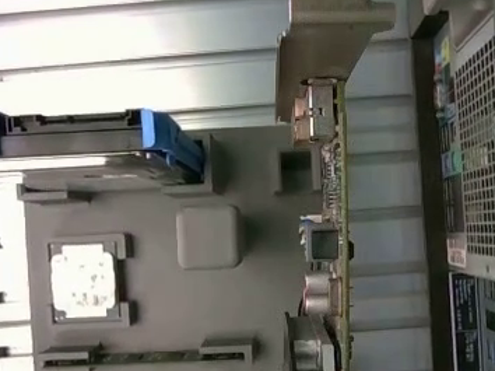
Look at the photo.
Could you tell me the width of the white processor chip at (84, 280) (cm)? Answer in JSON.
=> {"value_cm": 4.4}
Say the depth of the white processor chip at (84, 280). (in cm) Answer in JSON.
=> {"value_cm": 37.4}
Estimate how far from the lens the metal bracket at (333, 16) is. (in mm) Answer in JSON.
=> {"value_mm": 122}
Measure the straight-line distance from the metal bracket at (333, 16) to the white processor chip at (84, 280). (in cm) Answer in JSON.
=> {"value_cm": 30.2}
